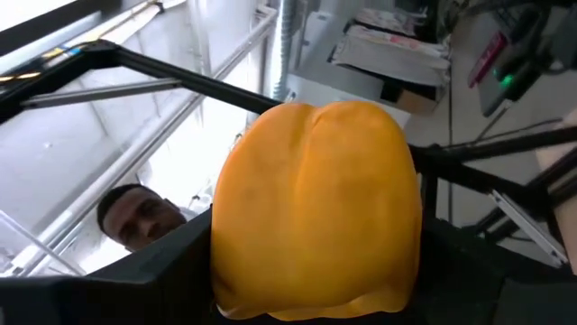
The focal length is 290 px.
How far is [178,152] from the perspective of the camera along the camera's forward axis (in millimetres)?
3778

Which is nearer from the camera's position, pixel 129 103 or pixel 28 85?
pixel 28 85

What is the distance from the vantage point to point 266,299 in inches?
3.12

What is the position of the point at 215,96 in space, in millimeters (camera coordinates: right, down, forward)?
(-159, -153, 657)

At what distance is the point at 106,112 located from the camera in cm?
263.8

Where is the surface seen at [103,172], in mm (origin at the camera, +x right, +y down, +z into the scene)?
(-1747, 84, 2759)

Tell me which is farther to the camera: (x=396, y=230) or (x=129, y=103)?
(x=129, y=103)

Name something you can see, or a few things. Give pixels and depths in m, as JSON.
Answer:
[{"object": "yellow pepper", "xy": [315, 199], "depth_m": 0.082}]

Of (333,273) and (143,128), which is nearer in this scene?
(333,273)

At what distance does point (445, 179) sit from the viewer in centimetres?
59.6

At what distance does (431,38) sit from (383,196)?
636.6 cm

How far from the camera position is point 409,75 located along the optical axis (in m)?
4.955

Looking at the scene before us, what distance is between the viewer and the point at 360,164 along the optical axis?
0.281 feet

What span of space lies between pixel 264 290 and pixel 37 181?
287.0cm

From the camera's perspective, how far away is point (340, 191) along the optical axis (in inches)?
3.22

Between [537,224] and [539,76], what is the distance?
414 mm

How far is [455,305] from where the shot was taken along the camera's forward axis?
0.072 meters

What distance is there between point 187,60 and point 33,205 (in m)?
2.086
